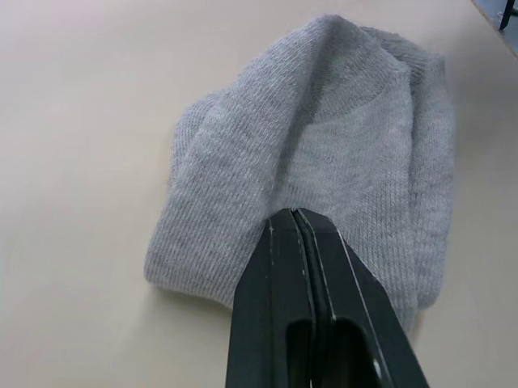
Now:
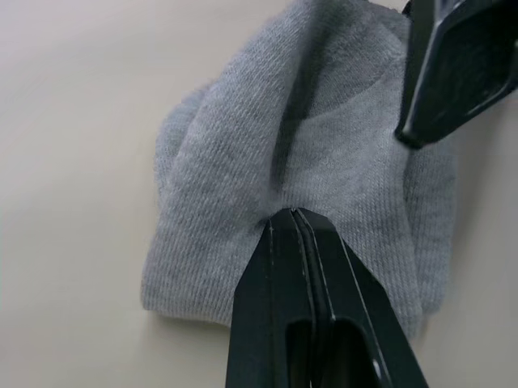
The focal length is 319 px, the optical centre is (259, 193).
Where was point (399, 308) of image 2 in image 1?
[394, 303]
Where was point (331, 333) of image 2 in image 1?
on the gripper
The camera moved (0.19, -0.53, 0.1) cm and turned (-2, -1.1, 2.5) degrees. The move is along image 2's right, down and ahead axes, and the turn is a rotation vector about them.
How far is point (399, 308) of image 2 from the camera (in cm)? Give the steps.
In image 1: (394, 303)
Lens distortion: small
Without the rotation = (394, 303) rotated by (2, 1.1, -2.5) degrees = (404, 285)
Shift in y = 285 - 308 = -23 px
Pixels from centre = 285 - 193 = 92 px
Depth = (focal length × move down - pixels from centre × move ahead) / shift = (319 × (-0.53) - 92 × 0.1) / (-23) = (-169.07 - 9.2) / (-23) = -178.27 / (-23) = 7.8 cm
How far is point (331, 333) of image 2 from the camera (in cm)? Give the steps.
In image 1: it moves with the camera, so can't triangulate
Depth ≈ 5.7 cm
